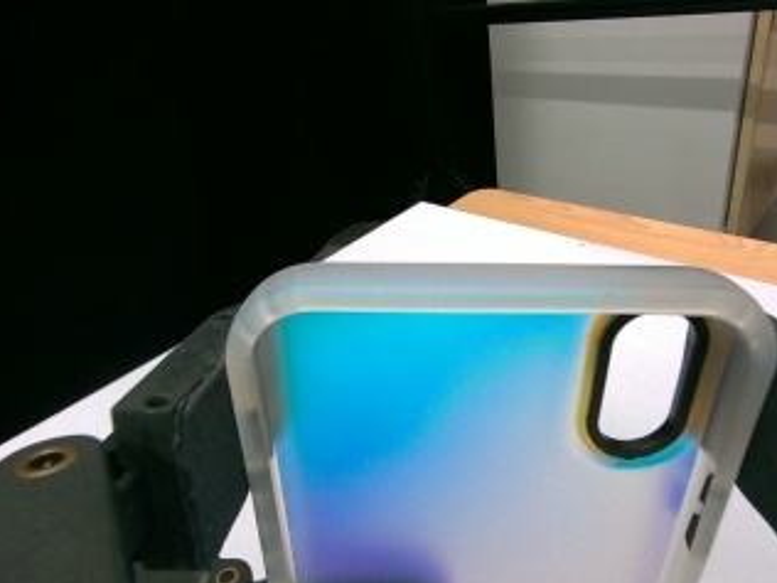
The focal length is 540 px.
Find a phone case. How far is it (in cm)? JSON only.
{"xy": [443, 473], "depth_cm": 7.8}
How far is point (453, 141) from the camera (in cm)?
155.7
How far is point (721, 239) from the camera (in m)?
0.467
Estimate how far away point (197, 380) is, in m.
0.066
